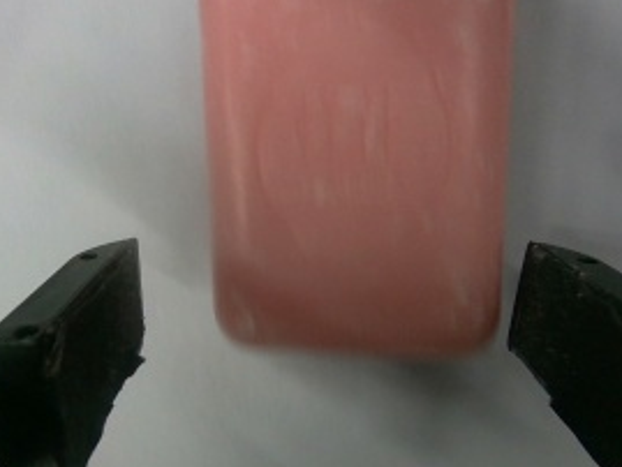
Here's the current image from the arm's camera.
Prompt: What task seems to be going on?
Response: The gripper seems to be lining up to grasp a pinkish-red, rounded block.

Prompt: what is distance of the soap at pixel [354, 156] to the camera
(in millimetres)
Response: 84 millimeters

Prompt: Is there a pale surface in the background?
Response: Yes, the background is a pale, greyish-white surface.

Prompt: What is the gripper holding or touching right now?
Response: Nothing yet; its jaws are open.

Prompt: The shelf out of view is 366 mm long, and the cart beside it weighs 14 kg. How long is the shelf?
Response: 366 mm

